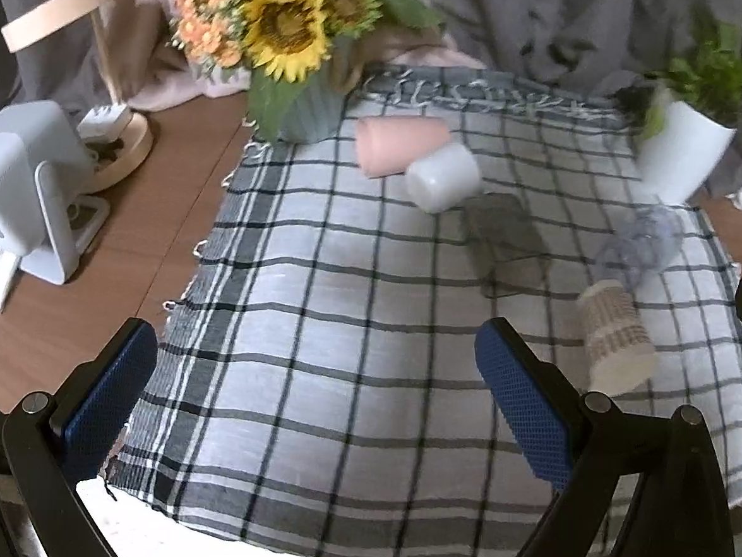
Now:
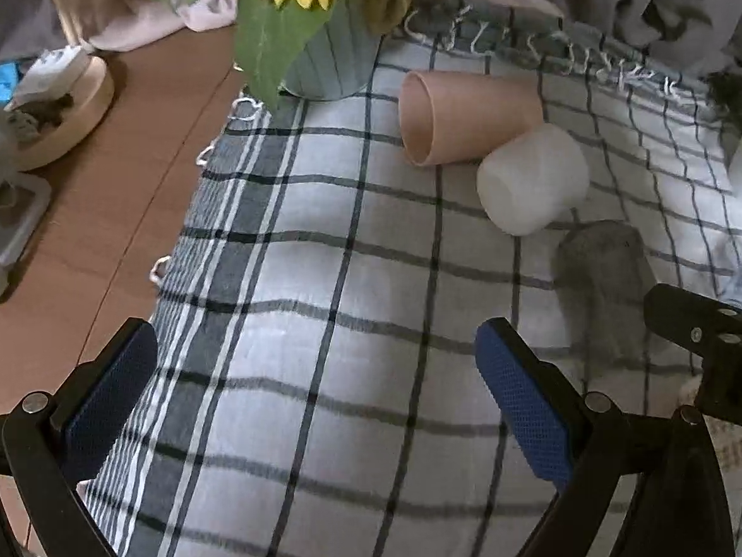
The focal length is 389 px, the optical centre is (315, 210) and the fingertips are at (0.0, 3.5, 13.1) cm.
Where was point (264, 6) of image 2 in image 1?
[269, 81]
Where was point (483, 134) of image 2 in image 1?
[412, 155]
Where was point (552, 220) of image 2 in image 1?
[458, 202]
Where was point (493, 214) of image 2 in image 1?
[417, 202]
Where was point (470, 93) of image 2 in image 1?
[402, 128]
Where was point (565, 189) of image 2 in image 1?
[461, 179]
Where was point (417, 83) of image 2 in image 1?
[364, 125]
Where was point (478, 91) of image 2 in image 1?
[407, 127]
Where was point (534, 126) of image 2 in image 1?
[444, 144]
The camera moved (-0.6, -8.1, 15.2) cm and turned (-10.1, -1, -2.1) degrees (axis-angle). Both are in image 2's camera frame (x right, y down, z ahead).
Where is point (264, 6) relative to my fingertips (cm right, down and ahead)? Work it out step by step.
In image 1: (269, 81)
Lens distortion: too large to triangulate
Depth ~ 21.2 cm
Right of the camera ~ -3.1 cm
Down from the camera ~ -12.4 cm
From the fingertips = (right, down, depth) - fingertips = (-3.1, -12.4, 21.2) - (0.0, 3.5, 13.1) = (-3.1, -15.9, 8.1) cm
Would the fingertips close on that exact spot? no
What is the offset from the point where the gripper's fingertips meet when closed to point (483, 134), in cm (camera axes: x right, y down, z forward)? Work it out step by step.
In image 1: (412, 155)
Lens distortion: too large to triangulate
Depth ~ 25.7 cm
Right of the camera ~ 12.0 cm
Down from the camera ~ -5.4 cm
From the fingertips = (right, down, depth) - fingertips = (12.0, -5.4, 25.7) - (0.0, 3.5, 13.1) = (12.0, -8.9, 12.6) cm
Would the fingertips close on that exact spot? no
